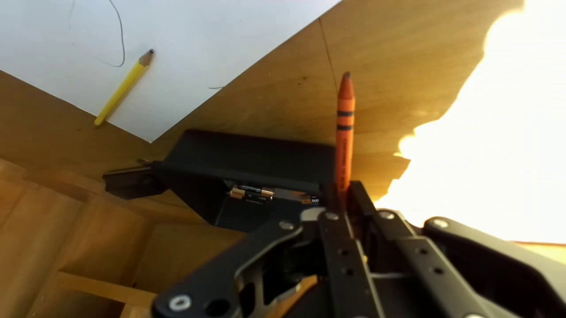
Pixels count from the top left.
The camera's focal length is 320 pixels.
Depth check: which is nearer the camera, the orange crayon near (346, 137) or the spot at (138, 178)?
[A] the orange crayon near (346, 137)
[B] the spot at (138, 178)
A

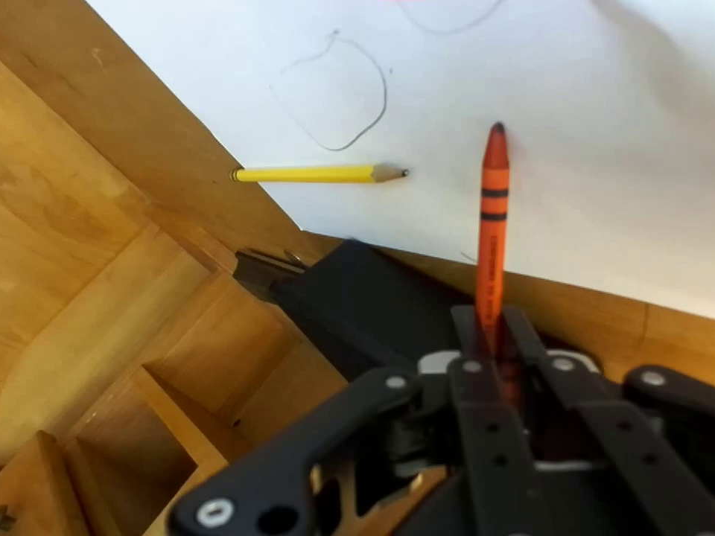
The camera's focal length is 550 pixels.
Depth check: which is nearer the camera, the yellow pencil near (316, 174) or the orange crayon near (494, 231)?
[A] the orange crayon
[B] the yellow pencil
A

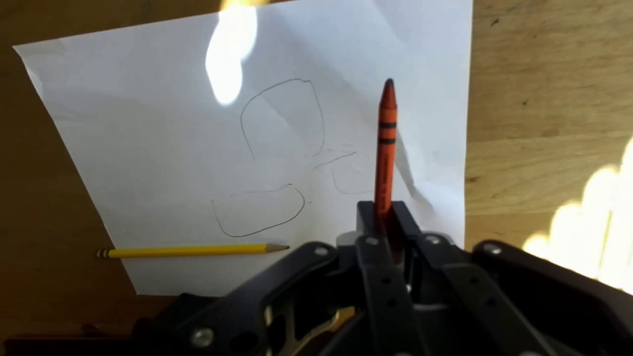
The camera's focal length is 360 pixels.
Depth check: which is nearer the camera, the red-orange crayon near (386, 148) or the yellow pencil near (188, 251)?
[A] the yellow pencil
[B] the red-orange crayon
B

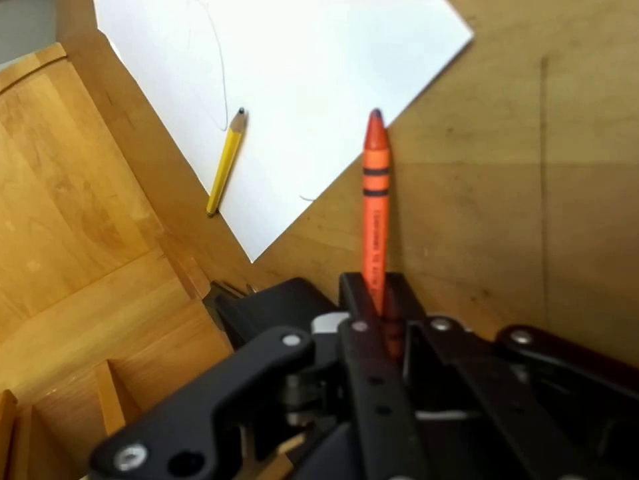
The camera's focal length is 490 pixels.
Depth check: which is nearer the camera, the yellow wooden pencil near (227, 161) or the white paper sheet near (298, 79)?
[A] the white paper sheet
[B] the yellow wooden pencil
A

